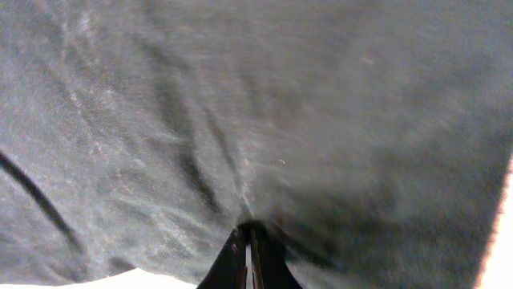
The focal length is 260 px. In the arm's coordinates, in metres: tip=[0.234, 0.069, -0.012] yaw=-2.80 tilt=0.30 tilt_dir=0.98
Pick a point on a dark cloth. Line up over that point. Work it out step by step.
Dark cloth: pixel (303, 115)
Going straight down, the gripper lands at: (253, 239)
Error right in the picture ≈ 0.012 m
Error up in the picture ≈ 0.052 m
Picture right, in the arm's axes = (cos(yaw), sin(yaw)) = (cos(-2.80), sin(-2.80)) = (-0.942, -0.335)
Picture up, in the arm's axes = (-sin(yaw), cos(yaw)) = (0.335, -0.942)
Move = error right × picture right + error up × picture up = 0.012 × (-0.942, -0.335) + 0.052 × (0.335, -0.942) = (0.006, -0.053) m
Target = tip + move = (0.234, 0.069) + (0.006, -0.053) = (0.240, 0.016) m
Distance to move = √(0.006² + (-0.053)²) = 0.053 m
Lined up already (within 0.02 m)? 0.053 ≥ 0.02, so no
